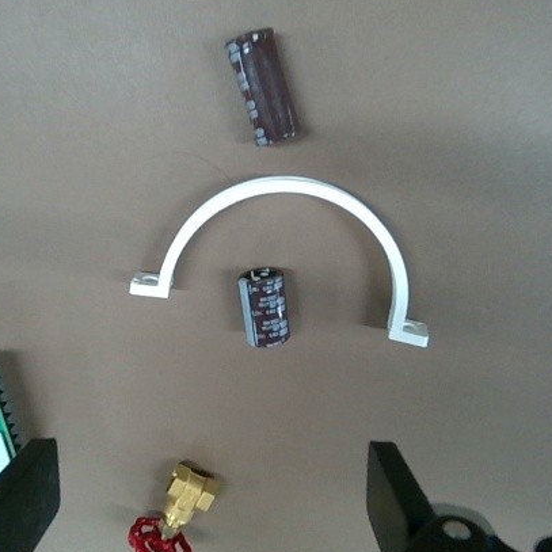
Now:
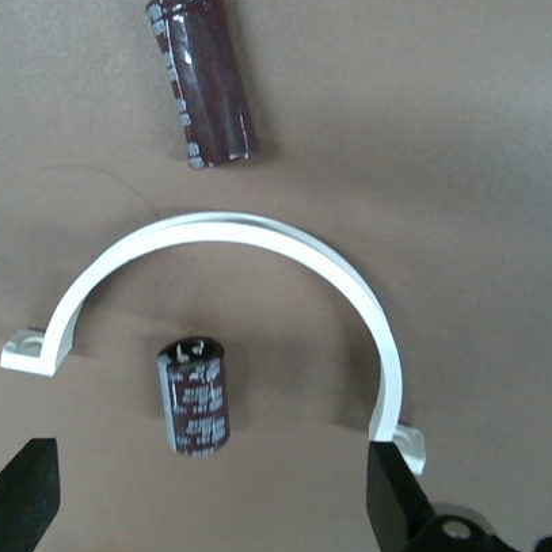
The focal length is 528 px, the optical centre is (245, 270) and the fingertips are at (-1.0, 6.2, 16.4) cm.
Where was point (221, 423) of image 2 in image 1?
[285, 323]
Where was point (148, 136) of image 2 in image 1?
[223, 128]
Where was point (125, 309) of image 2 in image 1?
[211, 252]
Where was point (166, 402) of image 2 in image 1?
[246, 310]
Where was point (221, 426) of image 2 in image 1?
[285, 325]
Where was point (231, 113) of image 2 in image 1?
[282, 107]
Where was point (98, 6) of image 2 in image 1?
[188, 46]
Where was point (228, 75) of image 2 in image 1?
[279, 83]
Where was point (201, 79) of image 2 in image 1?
[263, 87]
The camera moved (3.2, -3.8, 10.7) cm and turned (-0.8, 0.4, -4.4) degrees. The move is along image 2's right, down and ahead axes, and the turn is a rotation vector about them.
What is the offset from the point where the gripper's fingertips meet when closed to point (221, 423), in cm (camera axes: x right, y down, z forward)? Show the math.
Same point in image 1: (285, 323)
Lens distortion: small
With the camera's turn undone = (285, 323) rotated by (0.8, -0.4, 4.4) degrees = (277, 318)
Parallax in y = 318 − 423 = -105 px
Pixels from centre = 318 − 270 = 48 px
Depth = (focal length × move down − pixels from centre × move ahead) / parallax = (528 × (-3.8) − 48 × 10.7) / (-105) = (-2006.4 − 513.6) / (-105) = -2520 / (-105) = 24.0 cm
Right of the camera = (x − centre x) × depth / focal length = (221 − 245) × 24.0 / 528 = -1.1 cm
Down from the camera = (y − centre y) × depth / focal length = (423 − 270) × 24.0 / 528 = 7.0 cm
Offset = (right, down, depth) − fingertips = (-1.1, 7.0, 24.0) − (-1.0, 6.2, 16.4) = (-0.1, 0.8, 7.6) cm
Would closing now pinch that exact spot? no
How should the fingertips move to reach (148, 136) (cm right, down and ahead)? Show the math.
Same point in image 1: (223, 128)
Lens distortion: small
With the camera's turn undone = (223, 128) rotated by (0.8, -0.4, 4.4) degrees = (231, 119)
Parallax in x = 231 − 148 = 83 px
Pixels from centre = 231 − 245 = -14 px
Depth = (focal length × move right − pixels from centre × move ahead) / parallax = (528 × 3.2 − (-14) × 10.7) / 83 = (1689.6 − (-149.8)) / 83 = 1839.4 / 83 = 22.2 cm
Right of the camera = (x − centre x) × depth / focal length = (148 − 245) × 22.2 / 528 = -4.1 cm
Down from the camera = (y − centre y) × depth / focal length = (136 − 270) × 22.2 / 528 = -5.6 cm
Offset = (right, down, depth) − fingertips = (-4.1, -5.6, 22.2) − (-1.0, 6.2, 16.4) = (-3.1, -11.8, 5.8) cm
Would closing now pinch that exact spot? no
